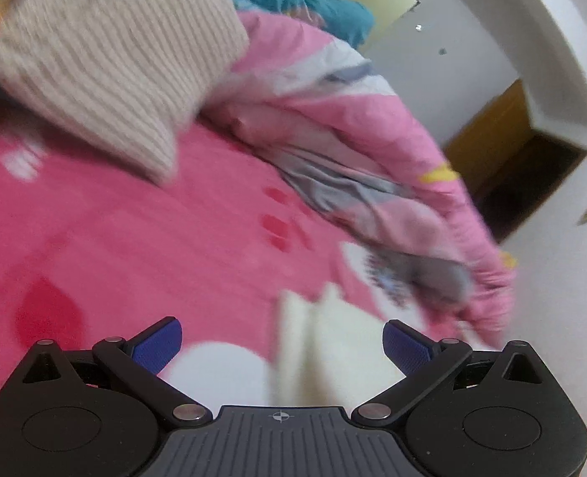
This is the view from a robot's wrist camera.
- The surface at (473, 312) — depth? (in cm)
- approx. 87.1 cm
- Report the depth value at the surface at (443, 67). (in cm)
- approx. 219.6 cm
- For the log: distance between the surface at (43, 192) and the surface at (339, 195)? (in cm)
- approx. 49.5 cm
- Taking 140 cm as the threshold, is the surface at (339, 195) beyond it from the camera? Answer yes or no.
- no
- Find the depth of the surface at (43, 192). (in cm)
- approx. 16.6 cm
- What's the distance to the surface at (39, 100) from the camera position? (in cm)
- approx. 15.4 cm
